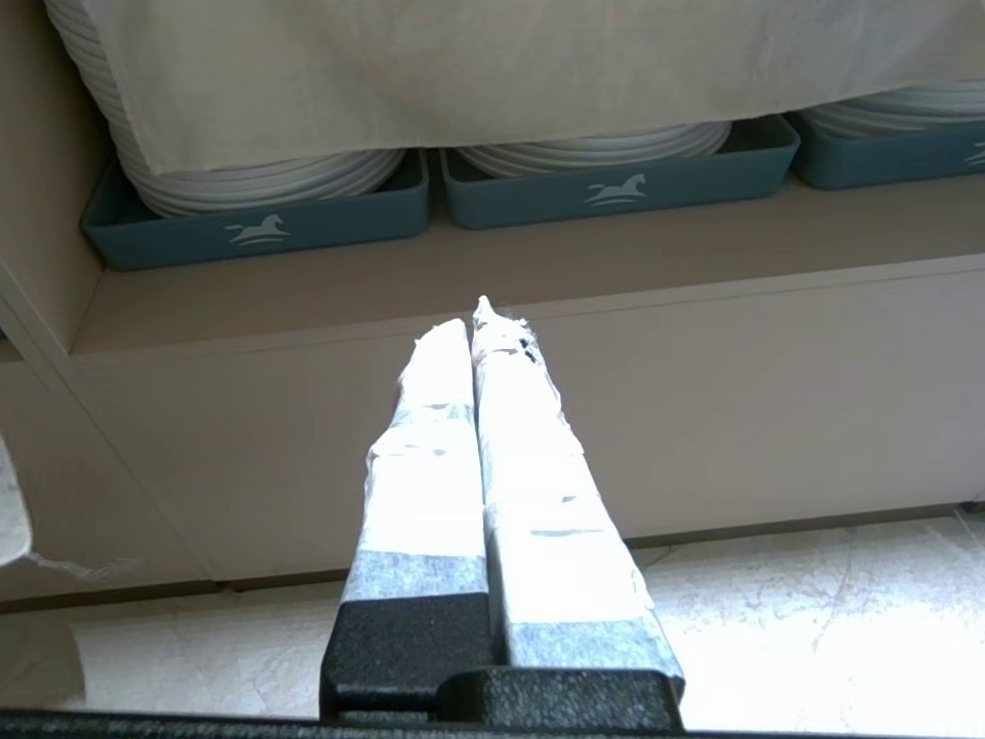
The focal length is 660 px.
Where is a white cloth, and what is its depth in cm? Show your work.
Pixel: (261, 80)
Opposite edges: (118, 86), (902, 86)
Span in the image = 902 − 118 = 784 px
True span ≈ 52.6 cm
Distance from the camera = focal length × true span / span in the image = 660 × 52.6 / 784 = 44.3 cm
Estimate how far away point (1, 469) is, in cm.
48.0
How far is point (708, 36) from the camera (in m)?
0.407
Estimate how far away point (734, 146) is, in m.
0.484
